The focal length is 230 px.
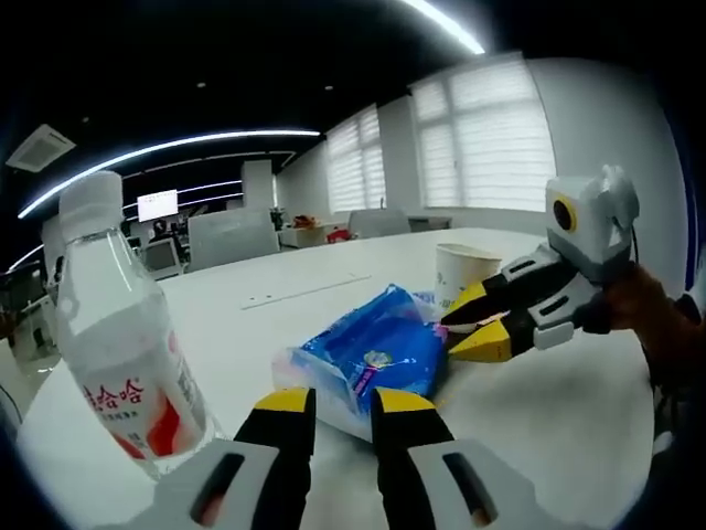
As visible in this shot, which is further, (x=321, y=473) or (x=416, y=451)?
(x=321, y=473)

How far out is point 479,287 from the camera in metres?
0.180

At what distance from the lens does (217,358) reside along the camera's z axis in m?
0.238

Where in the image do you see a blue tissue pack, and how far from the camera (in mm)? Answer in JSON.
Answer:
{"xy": [373, 351], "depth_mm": 160}

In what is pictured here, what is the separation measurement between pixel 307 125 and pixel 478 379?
15.420 ft

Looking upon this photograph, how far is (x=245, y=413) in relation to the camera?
15.9 cm

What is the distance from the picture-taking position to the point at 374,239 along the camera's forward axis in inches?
44.18

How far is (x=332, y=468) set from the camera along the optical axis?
11.3cm

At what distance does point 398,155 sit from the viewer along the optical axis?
2.825m

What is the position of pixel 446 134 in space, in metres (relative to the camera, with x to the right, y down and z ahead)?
(1.121, -1.695, 2.163)

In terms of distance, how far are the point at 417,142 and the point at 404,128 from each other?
318 millimetres

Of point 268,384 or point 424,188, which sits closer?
point 268,384

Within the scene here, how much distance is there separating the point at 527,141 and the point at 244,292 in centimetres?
254.1

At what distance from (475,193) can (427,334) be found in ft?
8.309

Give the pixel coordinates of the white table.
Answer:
[552,409]

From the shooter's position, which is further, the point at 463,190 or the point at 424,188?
the point at 424,188

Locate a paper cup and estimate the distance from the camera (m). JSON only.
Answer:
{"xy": [460, 277], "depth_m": 0.206}

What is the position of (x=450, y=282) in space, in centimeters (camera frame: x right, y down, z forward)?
(9.9, 0.2, 21.4)

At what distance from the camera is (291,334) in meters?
0.294

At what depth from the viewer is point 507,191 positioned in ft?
5.951

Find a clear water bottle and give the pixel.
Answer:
(119, 345)
